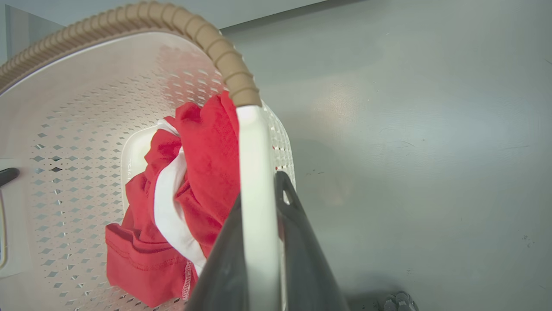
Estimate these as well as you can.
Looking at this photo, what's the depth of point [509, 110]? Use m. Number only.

0.278

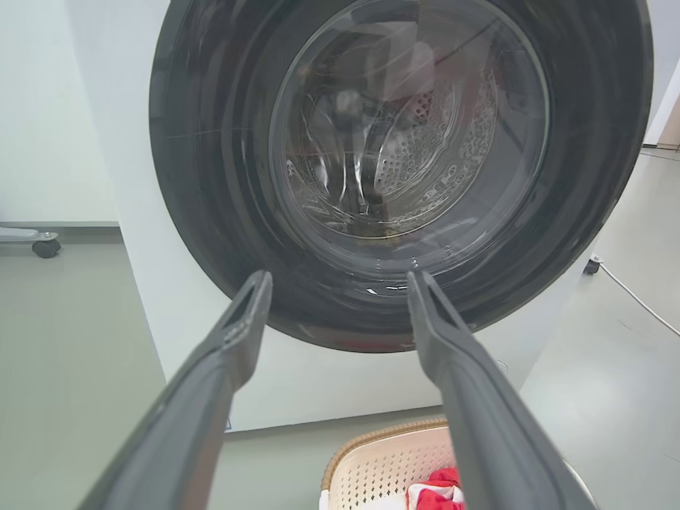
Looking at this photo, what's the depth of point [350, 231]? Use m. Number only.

0.434

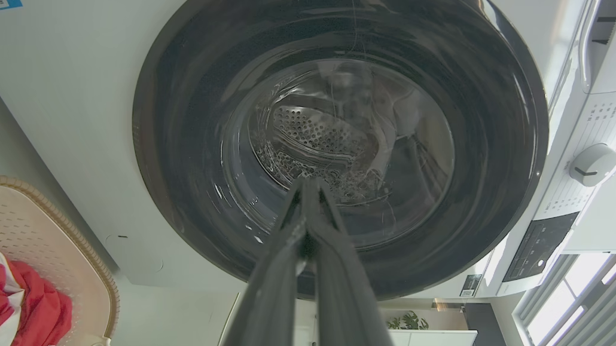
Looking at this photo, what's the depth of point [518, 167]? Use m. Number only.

0.327

